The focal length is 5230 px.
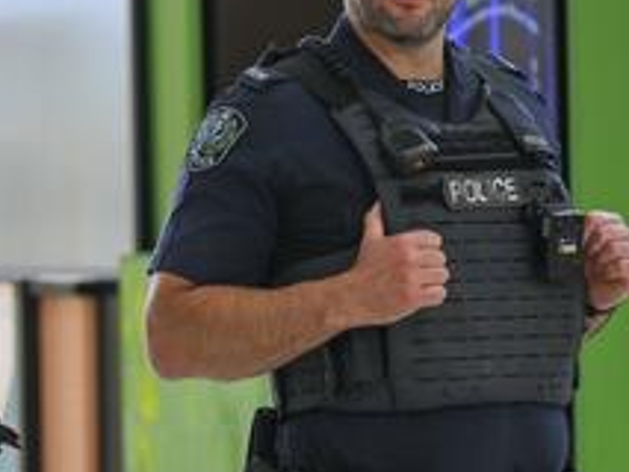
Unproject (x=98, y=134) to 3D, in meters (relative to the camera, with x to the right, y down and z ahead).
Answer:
(-0.47, -0.22, 11.47)

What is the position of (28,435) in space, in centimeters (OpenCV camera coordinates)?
(-60, 42, 1095)

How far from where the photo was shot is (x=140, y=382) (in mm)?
10309

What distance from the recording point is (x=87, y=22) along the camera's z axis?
11.4 m

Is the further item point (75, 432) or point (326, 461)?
point (75, 432)

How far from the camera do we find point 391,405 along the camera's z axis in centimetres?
580

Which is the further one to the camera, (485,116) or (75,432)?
(75,432)

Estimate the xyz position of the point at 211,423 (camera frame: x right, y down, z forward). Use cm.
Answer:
(-20, 36, 1001)

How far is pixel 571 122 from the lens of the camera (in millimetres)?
8344

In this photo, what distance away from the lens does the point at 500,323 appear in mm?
5867

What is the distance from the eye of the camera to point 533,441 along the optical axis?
5925 mm

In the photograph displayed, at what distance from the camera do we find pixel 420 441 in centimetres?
582

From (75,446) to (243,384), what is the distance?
1.26 metres

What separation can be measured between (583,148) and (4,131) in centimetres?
370

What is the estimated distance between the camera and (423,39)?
593 centimetres

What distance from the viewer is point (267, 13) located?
995 cm

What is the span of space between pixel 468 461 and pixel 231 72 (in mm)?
4049

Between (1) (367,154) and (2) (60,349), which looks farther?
(2) (60,349)

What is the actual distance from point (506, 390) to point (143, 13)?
5.45 meters

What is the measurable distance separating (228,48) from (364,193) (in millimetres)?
4003

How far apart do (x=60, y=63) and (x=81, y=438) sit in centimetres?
109
